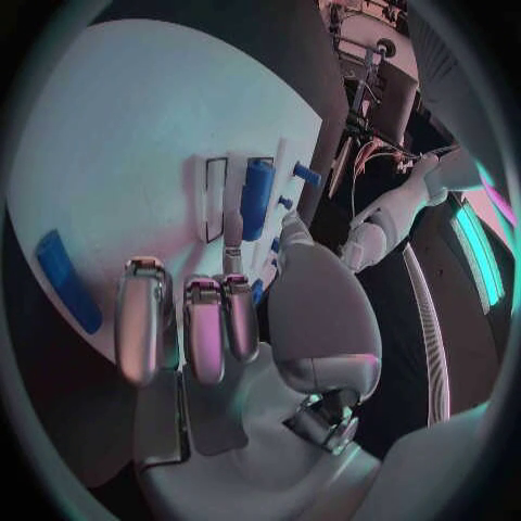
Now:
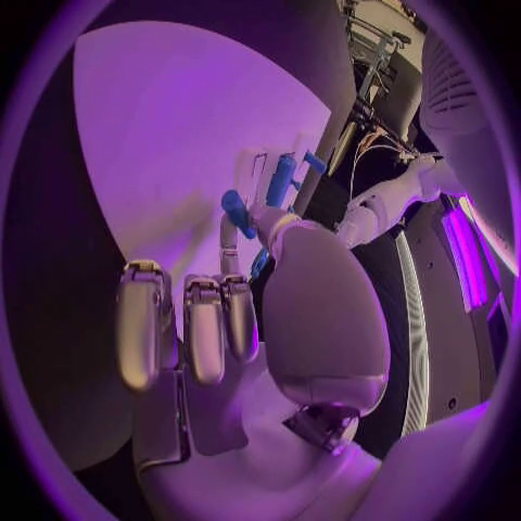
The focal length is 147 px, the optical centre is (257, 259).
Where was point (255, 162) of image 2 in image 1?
[210, 167]
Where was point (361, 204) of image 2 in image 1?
[366, 220]
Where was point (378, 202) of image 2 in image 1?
[384, 215]
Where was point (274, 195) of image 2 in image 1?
[249, 214]
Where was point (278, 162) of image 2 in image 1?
[247, 167]
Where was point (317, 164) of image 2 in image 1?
[311, 178]
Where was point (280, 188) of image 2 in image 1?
[257, 199]
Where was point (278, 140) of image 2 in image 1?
[251, 144]
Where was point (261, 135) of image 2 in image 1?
[221, 134]
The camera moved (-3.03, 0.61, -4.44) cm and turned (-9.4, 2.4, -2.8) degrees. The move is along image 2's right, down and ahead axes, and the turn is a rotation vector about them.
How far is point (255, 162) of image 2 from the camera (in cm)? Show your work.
In image 1: (210, 167)
Lens distortion: too large to triangulate
Depth by eye ≈ 12.2 cm
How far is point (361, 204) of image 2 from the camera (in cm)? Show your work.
In image 1: (366, 220)
Lens distortion: too large to triangulate
Depth by eye ≈ 34.9 cm
